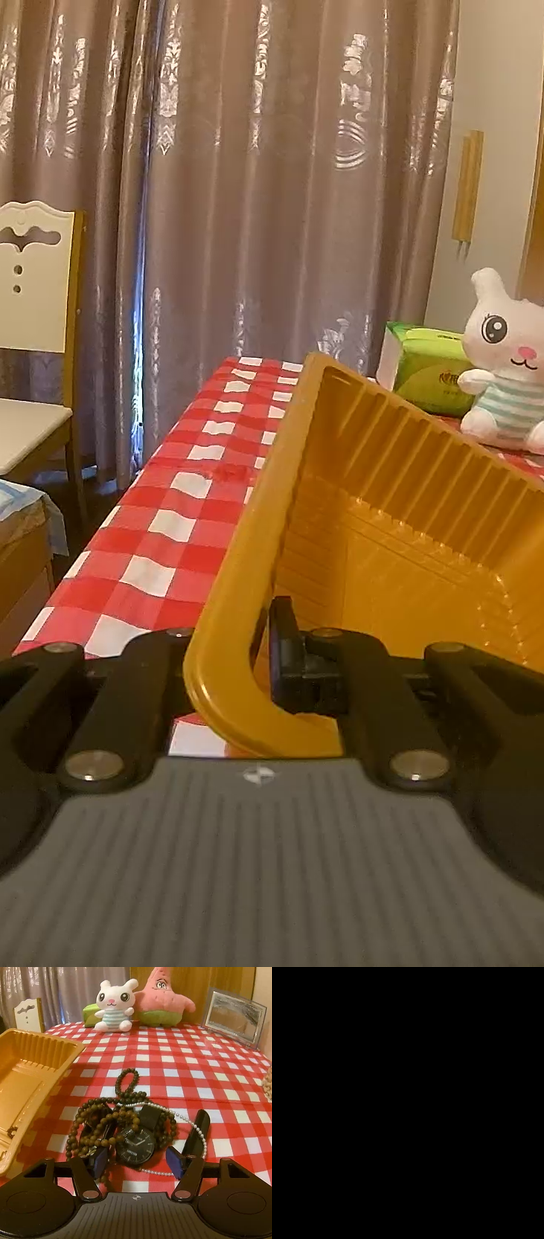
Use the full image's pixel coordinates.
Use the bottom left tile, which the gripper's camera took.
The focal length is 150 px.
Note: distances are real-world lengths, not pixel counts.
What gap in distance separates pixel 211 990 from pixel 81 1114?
586 millimetres

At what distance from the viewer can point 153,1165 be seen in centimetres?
16.3

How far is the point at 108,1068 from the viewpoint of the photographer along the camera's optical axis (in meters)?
0.309

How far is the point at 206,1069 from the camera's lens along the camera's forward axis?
0.989ft

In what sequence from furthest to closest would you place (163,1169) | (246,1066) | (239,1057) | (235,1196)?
(239,1057) > (246,1066) > (163,1169) > (235,1196)

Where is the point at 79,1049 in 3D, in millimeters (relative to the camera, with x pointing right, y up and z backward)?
(-104, 99, -266)

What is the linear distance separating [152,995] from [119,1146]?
1.517 ft

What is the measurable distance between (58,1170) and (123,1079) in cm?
22.2

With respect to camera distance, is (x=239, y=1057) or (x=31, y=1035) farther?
(x=239, y=1057)

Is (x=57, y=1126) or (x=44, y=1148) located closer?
(x=44, y=1148)

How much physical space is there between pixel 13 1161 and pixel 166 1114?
183 millimetres

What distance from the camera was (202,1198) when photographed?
1.95 inches

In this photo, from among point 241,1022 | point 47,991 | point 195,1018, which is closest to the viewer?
point 241,1022

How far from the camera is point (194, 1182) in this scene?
63 mm

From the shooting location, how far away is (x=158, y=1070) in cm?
29.8

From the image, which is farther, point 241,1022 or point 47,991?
point 47,991

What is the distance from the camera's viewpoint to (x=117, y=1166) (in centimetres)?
16.3

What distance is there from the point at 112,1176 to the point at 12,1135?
165mm

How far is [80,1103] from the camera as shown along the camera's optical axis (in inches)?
9.44

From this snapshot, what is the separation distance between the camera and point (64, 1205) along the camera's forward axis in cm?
4.5

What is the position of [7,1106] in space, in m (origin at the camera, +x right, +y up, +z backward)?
(-0.221, -0.003, -0.201)

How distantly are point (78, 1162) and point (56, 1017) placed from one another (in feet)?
5.607

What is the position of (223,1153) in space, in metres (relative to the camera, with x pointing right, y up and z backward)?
(0.111, -0.062, -0.167)
